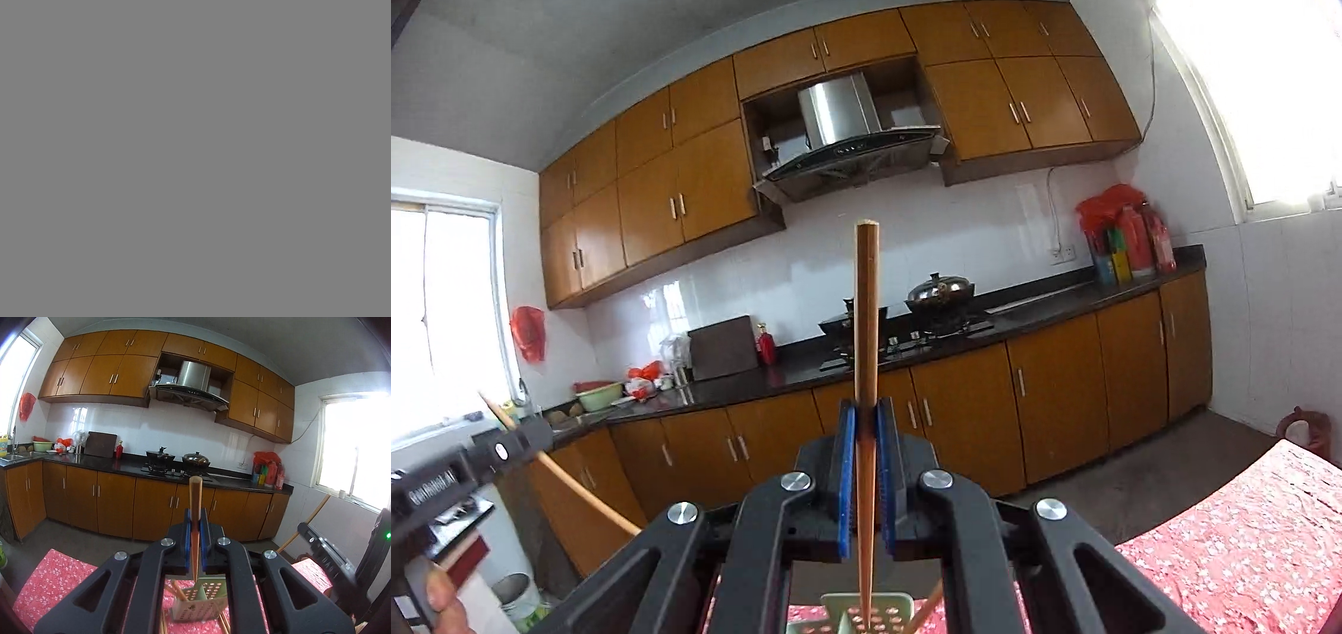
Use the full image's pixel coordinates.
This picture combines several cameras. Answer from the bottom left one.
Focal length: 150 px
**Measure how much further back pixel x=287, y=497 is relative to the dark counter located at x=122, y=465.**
37 centimetres.

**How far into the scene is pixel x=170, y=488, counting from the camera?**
133 centimetres.

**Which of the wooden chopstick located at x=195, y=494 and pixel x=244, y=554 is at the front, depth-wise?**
Pixel x=244, y=554.

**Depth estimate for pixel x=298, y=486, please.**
165 centimetres.

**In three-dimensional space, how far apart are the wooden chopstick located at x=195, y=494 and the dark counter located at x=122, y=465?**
147 centimetres.

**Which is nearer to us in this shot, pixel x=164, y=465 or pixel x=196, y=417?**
Pixel x=164, y=465.

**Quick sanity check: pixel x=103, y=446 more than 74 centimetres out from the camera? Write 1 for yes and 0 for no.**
1

